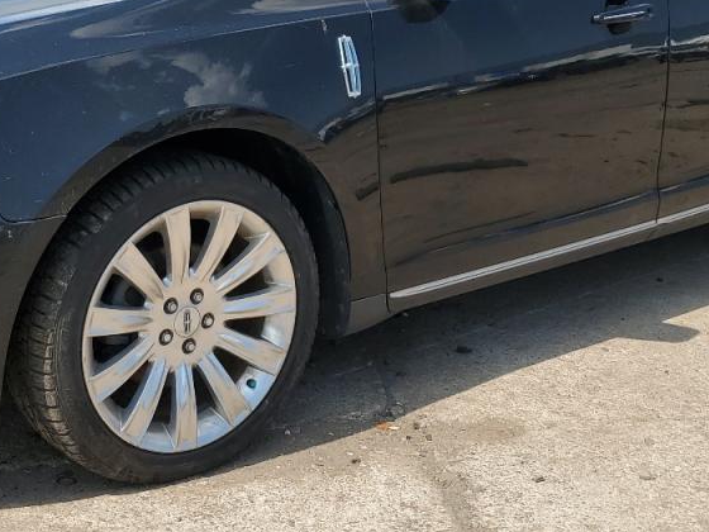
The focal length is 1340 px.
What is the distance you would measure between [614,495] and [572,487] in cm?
10

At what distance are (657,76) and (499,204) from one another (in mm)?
732

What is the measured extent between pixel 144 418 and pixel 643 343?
177 centimetres

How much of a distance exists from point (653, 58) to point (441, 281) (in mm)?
1002

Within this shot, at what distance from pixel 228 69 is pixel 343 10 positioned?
1.32ft

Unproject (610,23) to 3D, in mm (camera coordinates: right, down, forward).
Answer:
(753, -713, 3932)

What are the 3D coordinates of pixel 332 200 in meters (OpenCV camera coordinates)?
(-0.06, -0.16, 3.36)

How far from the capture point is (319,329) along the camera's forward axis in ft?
11.9

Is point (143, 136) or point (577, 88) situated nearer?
point (143, 136)

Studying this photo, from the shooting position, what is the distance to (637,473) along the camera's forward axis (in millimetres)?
3356

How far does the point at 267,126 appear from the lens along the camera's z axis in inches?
125

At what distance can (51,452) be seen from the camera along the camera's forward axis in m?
3.40

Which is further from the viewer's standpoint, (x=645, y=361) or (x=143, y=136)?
(x=645, y=361)

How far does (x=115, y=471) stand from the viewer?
3132mm

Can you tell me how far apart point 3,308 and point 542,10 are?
1.77 metres

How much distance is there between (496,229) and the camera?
149 inches

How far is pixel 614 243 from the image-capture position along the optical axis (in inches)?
165

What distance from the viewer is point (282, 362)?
336 centimetres

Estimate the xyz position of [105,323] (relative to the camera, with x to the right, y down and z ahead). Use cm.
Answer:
(-56, 13, 300)

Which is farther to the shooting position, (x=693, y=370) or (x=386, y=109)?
(x=693, y=370)

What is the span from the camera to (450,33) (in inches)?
139
